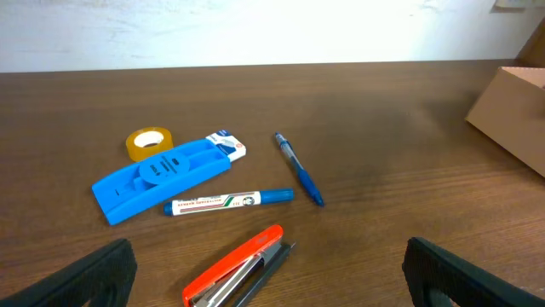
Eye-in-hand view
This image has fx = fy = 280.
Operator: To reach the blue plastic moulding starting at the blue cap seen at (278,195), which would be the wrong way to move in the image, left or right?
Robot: right
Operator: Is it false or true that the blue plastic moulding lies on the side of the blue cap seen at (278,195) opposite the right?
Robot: true
